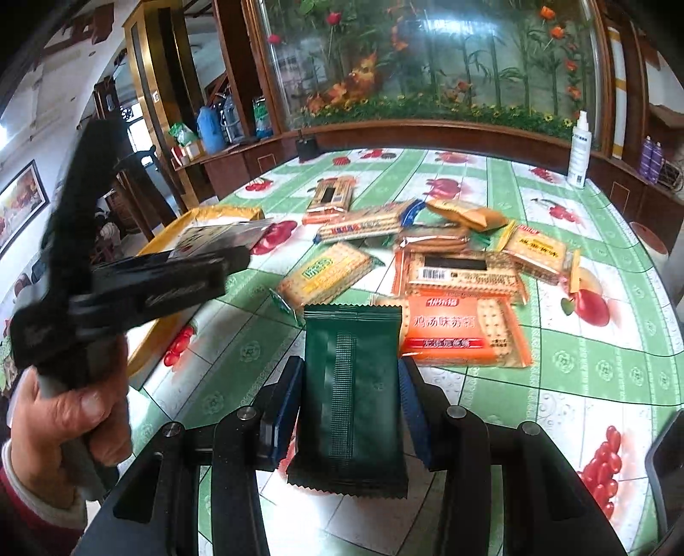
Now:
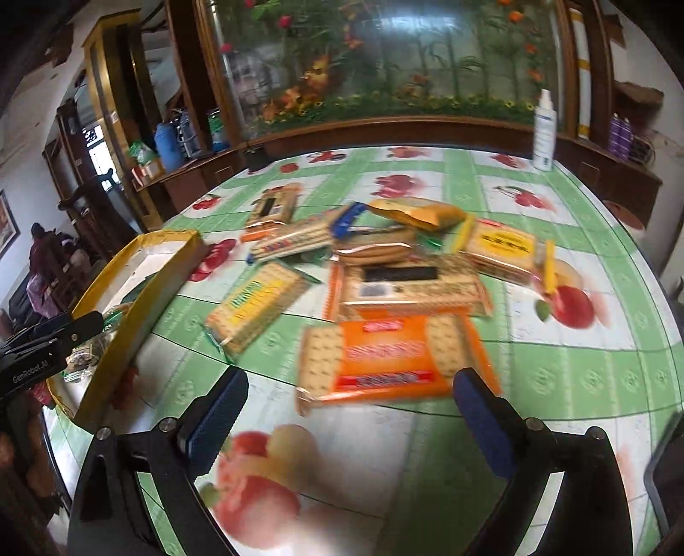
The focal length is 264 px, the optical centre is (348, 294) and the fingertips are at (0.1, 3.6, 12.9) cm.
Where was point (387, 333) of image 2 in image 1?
[446, 308]
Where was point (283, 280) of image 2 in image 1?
[352, 259]
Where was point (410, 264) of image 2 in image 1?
[462, 256]
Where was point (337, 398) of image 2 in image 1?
[405, 356]
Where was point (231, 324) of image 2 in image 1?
[304, 292]
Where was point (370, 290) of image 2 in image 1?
[430, 273]
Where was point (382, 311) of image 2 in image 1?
[440, 291]
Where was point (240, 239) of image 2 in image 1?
[302, 221]
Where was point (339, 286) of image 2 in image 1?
[403, 268]
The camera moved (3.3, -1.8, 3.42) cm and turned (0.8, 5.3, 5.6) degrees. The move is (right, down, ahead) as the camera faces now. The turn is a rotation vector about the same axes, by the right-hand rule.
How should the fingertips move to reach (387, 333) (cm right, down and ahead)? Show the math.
Match in image 1: (446, 308)
Lens distortion: too large to triangulate
Estimated depth ≈ 16.5 cm
Right of the camera = (x - centre x) * depth / focal length = (387 - 348) * 16.5 / 264 = 2.4 cm
Down from the camera = (y - centre y) * depth / focal length = (333 - 294) * 16.5 / 264 = 2.4 cm
Offset = (right, down, depth) - fingertips = (2.4, 2.4, 16.5) - (0.1, 3.6, 12.9) = (2.3, -1.2, 3.6) cm
Between the fingers? no
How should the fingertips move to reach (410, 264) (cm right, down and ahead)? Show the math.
Match in image 1: (462, 256)
Lens distortion: too large to triangulate
Estimated depth ≈ 20.4 cm
Right of the camera = (x - centre x) * depth / focal length = (410 - 348) * 20.4 / 264 = 4.8 cm
Down from the camera = (y - centre y) * depth / focal length = (264 - 294) * 20.4 / 264 = -2.3 cm
Offset = (right, down, depth) - fingertips = (4.8, -2.3, 20.4) - (0.1, 3.6, 12.9) = (4.7, -5.9, 7.5) cm
Between the fingers? no
